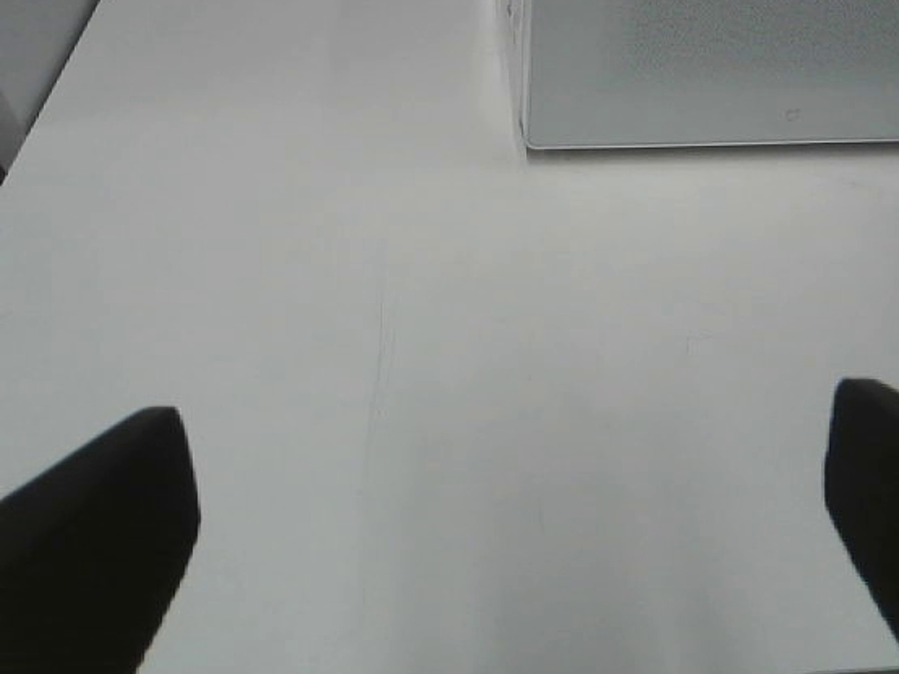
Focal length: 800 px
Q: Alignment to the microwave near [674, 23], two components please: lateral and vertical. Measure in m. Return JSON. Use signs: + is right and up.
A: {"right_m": 0.100, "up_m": 0.032}
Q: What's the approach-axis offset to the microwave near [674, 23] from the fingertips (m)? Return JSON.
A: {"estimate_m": 0.389}
